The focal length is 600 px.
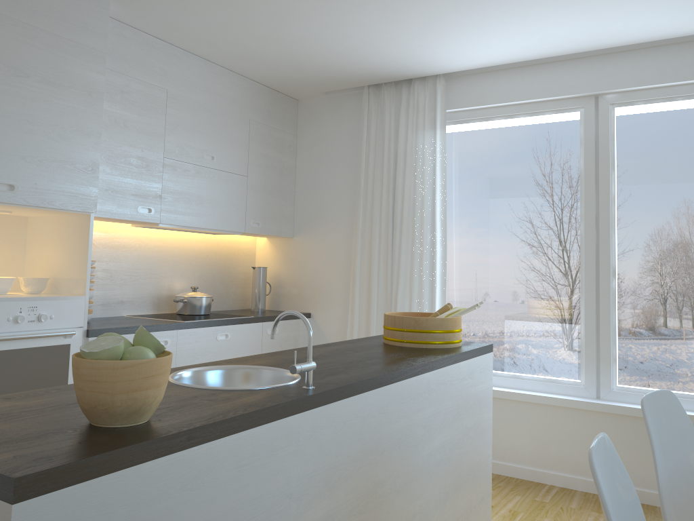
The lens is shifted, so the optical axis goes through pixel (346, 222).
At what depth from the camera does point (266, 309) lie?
501 centimetres

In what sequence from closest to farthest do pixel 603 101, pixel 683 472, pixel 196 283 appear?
pixel 683 472 < pixel 603 101 < pixel 196 283

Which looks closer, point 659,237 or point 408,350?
point 408,350

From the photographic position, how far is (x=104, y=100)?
3.41m

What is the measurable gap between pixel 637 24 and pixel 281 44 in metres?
2.08

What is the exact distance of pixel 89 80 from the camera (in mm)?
3099

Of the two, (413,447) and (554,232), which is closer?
(413,447)

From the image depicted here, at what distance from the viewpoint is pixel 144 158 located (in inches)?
143

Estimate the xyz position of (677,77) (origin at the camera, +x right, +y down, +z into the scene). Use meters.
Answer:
(1.97, -0.86, 3.57)

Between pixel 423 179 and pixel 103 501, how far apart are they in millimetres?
3453

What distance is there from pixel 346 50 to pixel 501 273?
5.96 ft

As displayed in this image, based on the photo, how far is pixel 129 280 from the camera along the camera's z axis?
4000 mm

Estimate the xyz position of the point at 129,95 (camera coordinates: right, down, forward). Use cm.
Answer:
(-129, -75, 356)

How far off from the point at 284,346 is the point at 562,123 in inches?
99.3

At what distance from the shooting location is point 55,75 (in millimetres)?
2935

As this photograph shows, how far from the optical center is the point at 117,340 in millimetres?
1263

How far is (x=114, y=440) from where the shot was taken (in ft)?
3.75

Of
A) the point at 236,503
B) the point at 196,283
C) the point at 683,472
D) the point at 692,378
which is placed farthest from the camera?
the point at 196,283

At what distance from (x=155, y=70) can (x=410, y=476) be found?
282 cm

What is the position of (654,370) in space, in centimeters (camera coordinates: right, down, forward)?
(184, 88, 359)

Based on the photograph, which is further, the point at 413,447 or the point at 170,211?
the point at 170,211

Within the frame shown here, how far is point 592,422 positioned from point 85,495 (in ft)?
11.0

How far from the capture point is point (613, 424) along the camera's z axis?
141 inches
